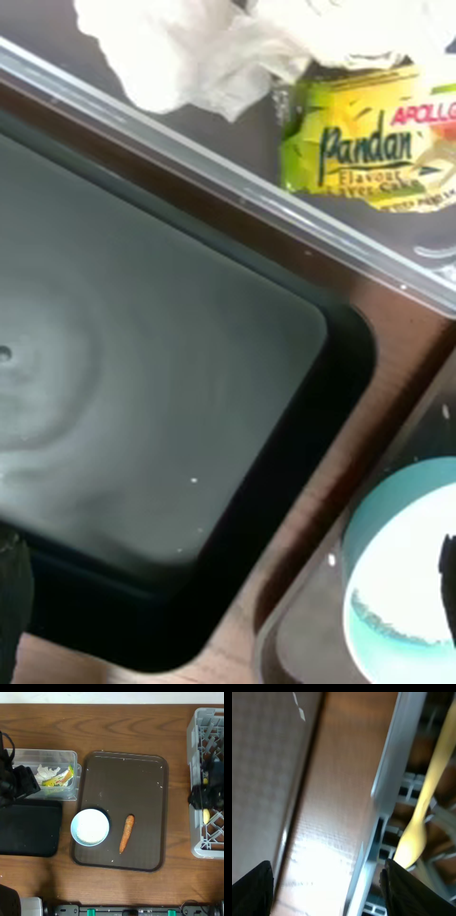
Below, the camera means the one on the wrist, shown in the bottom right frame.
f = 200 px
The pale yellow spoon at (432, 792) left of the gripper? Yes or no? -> No.
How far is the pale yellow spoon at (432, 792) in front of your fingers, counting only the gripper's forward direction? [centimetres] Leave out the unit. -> 9.3
